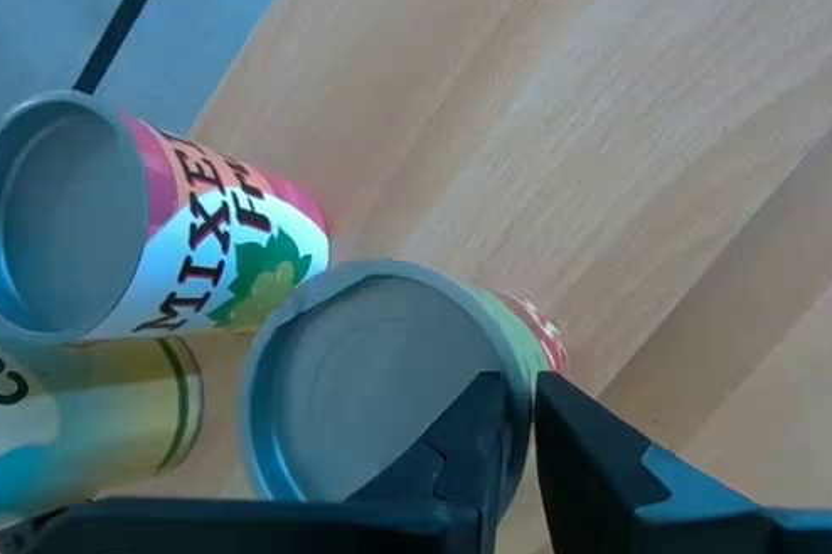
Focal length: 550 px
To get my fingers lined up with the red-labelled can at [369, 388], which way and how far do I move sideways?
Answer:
Left by 0.031 m.
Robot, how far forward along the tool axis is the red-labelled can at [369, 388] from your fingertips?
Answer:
Approximately 0.011 m.
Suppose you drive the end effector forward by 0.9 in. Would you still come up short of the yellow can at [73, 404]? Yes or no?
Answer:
Yes.
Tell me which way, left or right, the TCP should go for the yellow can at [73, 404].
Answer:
Left.
